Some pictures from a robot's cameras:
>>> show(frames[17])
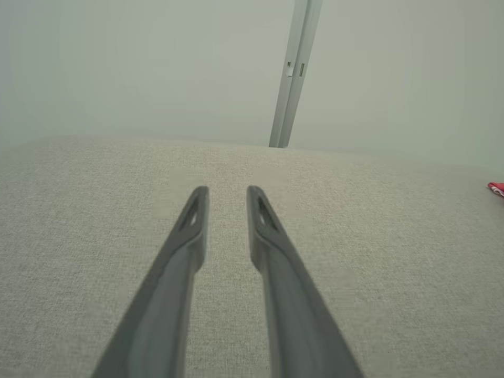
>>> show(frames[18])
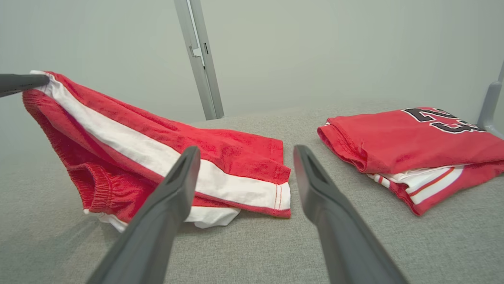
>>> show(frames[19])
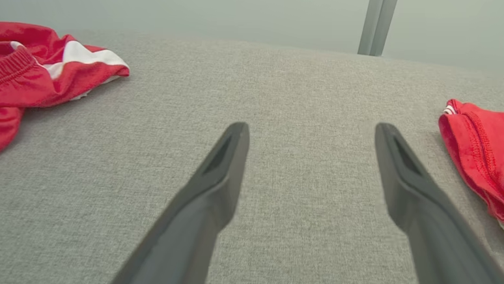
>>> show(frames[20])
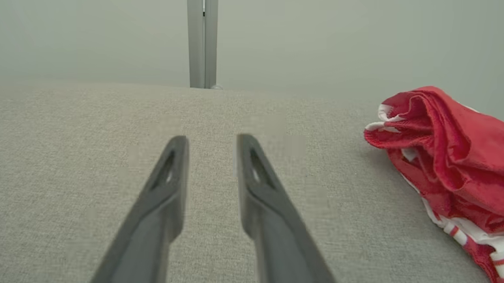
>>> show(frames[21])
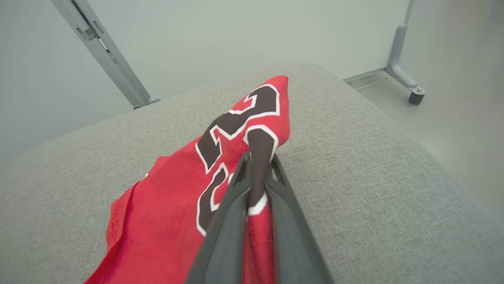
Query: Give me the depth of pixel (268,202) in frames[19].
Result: Somewhere near 9.2 inches.
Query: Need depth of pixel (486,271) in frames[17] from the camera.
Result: That's 11.9 inches.
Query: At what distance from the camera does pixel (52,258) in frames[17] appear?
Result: Approximately 8.5 inches.
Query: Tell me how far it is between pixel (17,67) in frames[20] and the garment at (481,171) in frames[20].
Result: Around 40.8 inches, point to point.
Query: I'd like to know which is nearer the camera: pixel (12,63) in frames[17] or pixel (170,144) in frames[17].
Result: pixel (170,144) in frames[17]
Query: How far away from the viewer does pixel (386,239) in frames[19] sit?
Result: About 8.3 inches from the camera.
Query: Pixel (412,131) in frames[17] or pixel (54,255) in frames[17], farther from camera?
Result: It's pixel (412,131) in frames[17].
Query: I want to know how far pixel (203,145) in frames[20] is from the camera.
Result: Around 14.1 inches.
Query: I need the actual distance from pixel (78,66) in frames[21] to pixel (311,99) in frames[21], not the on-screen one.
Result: About 27.7 inches, straight-line.
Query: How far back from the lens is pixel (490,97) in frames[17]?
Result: I'd estimate 33.7 inches.
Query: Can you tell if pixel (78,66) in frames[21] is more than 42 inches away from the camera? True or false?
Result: False.
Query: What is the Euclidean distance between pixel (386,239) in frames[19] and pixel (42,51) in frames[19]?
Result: It's about 14.5 inches.
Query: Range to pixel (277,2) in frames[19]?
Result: It's about 28.4 inches away.
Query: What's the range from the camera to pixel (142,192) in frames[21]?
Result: The depth is 7.6 inches.
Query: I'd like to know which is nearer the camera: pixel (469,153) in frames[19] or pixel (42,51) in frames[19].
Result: Pixel (469,153) in frames[19], by the look of it.
